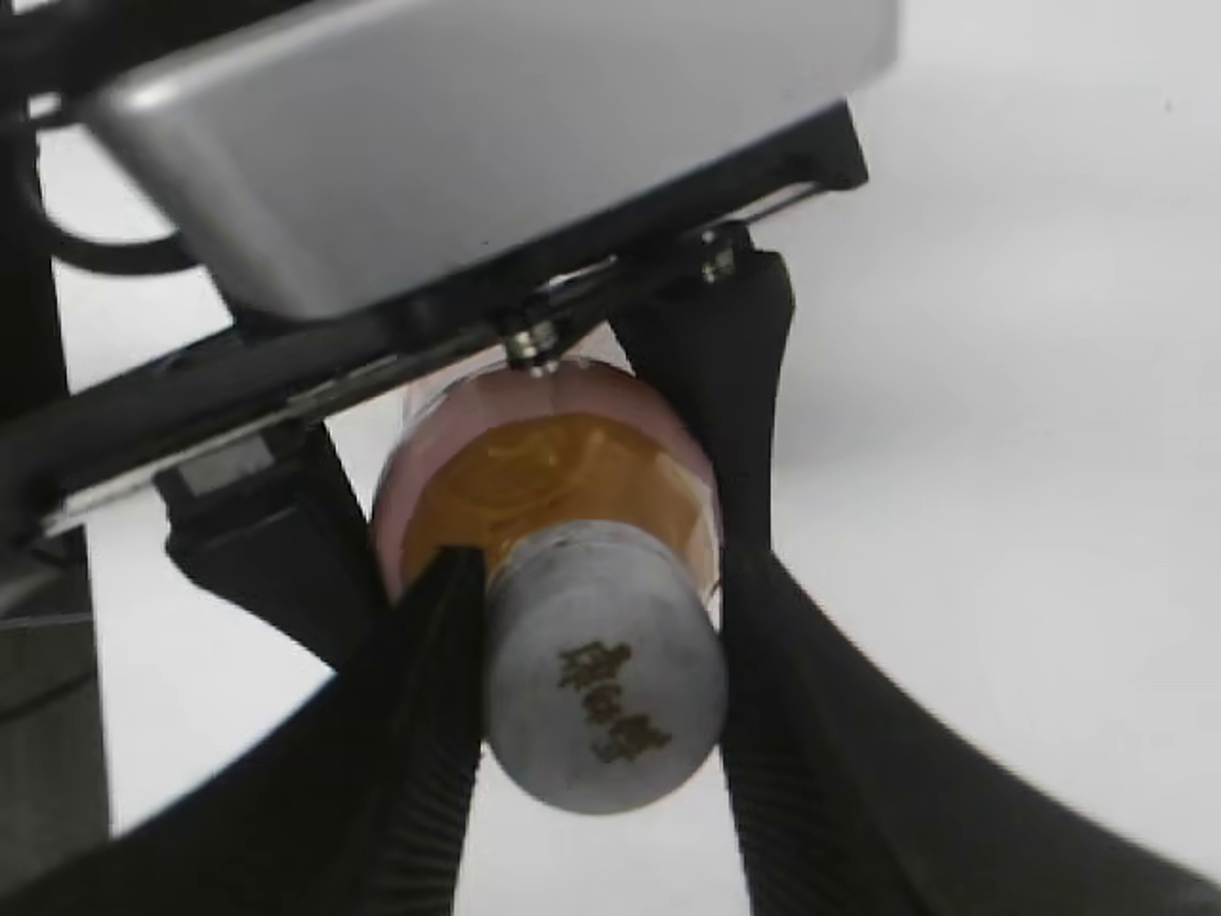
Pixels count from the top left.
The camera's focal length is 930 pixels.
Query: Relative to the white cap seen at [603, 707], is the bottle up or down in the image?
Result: up
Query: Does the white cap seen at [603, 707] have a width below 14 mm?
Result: no
